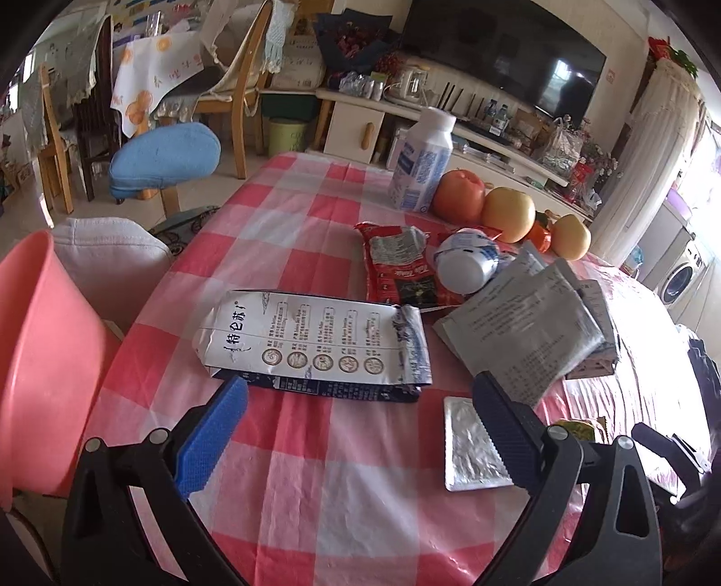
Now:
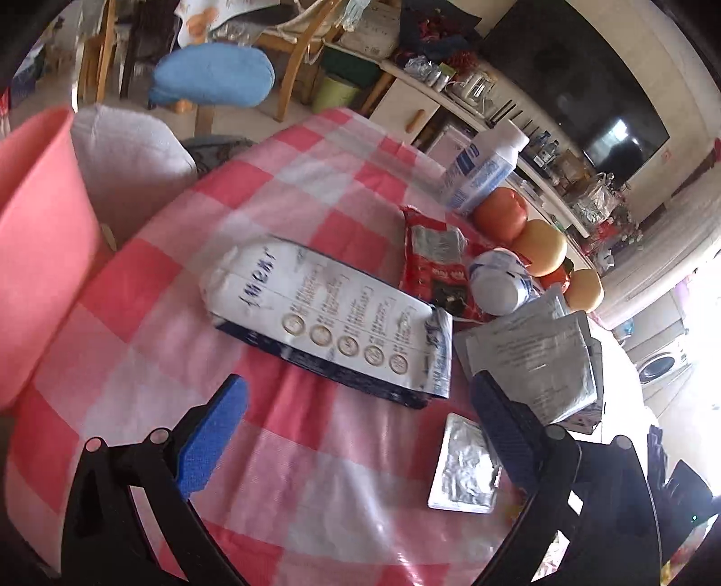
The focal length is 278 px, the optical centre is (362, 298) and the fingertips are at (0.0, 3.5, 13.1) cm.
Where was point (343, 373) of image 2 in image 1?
[330, 387]
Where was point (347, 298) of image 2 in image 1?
[314, 322]
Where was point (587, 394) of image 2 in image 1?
[589, 336]
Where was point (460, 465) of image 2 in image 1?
[471, 443]
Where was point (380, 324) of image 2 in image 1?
[348, 336]
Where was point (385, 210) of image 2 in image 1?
[342, 233]
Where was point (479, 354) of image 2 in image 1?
[459, 335]
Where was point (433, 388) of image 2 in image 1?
[412, 378]
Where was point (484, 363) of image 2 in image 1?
[467, 343]
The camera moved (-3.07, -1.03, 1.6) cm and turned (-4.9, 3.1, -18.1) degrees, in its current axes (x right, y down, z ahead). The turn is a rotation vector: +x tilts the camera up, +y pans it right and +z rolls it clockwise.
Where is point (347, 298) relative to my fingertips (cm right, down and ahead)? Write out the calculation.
Match in image 1: (314, 322)
Lens distortion: small
With the camera's turn undone = (314, 322) rotated by (4.9, -3.1, 18.1) degrees = (297, 280)
Parallax in x = 297 − 347 = -50 px
Pixels from centre = 297 − 362 = -65 px
Depth = (focal length × move right − pixels from centre × move ahead) / parallax = (278 × (-3.07) − (-65) × 1.6) / (-50) = (-853.46 − (-104)) / (-50) = -749.46 / (-50) = 15.0 cm
Right of the camera = (x − centre x) × depth / focal length = (347 − 362) × 15.0 / 278 = -0.8 cm
Down from the camera = (y − centre y) × depth / focal length = (298 − 298) × 15.0 / 278 = 0.0 cm
From the fingertips = (right, down, depth) − fingertips = (-0.8, 0.0, 15.0) − (0.0, 3.5, 13.1) = (-0.8, -3.5, 1.9) cm
If I closed now, would that point be between the fingertips? no
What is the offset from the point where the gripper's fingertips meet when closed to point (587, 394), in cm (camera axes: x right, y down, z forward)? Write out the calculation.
Match in image 1: (589, 336)
Lens distortion: too large to triangulate
Depth ≈ 16.5 cm
Right of the camera ≈ 18.9 cm
Down from the camera ≈ 8.1 cm
From the fingertips = (right, down, depth) − fingertips = (18.9, 8.1, 16.5) − (0.0, 3.5, 13.1) = (18.9, 4.6, 3.4) cm
If I closed now, would that point be between the fingertips? no
